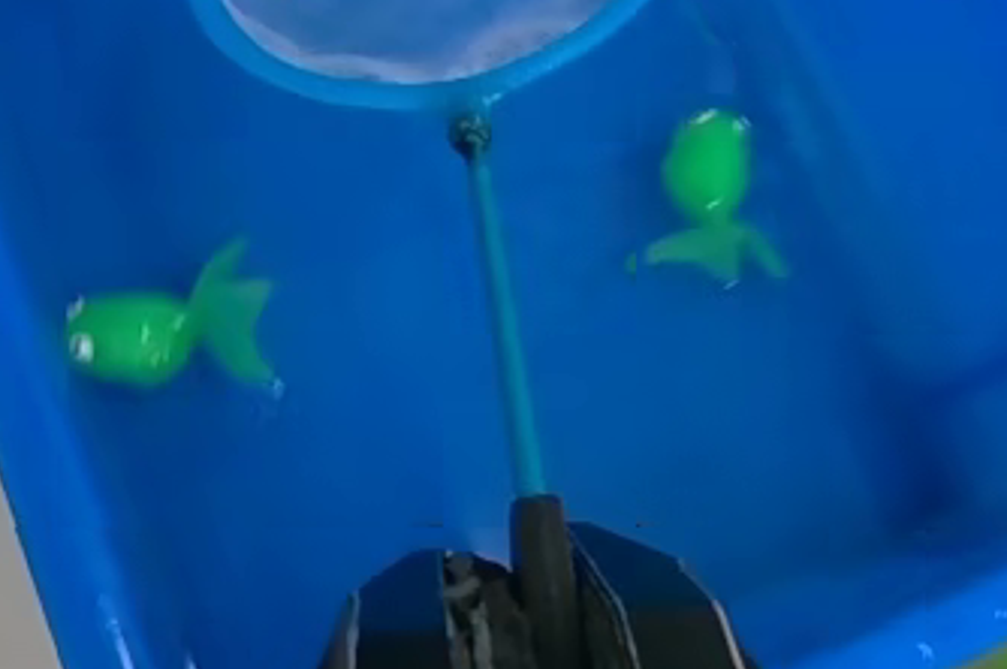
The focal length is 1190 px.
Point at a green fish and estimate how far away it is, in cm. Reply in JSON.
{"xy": [137, 342], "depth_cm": 20.4}
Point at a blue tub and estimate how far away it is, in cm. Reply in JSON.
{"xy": [996, 402], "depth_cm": 22.0}
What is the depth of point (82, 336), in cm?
20.6
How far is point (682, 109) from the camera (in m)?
0.24
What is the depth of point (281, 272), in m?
0.21
